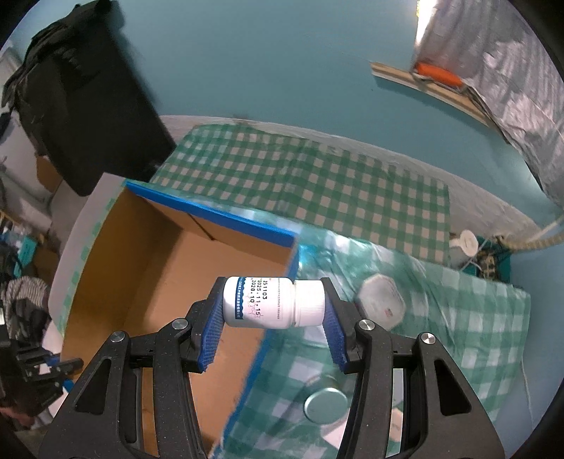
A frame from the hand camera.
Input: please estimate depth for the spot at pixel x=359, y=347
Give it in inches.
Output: I'd estimate 2.6 in.
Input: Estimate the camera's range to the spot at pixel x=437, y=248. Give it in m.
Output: Somewhere near 0.561 m.
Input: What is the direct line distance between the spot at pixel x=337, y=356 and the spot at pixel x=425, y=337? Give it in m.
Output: 0.035 m or so.
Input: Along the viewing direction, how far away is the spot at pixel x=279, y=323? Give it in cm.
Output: Maybe 9.9 cm.
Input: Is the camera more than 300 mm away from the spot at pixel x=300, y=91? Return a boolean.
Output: true
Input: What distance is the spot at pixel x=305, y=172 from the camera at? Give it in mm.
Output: Somewhere near 722 mm.
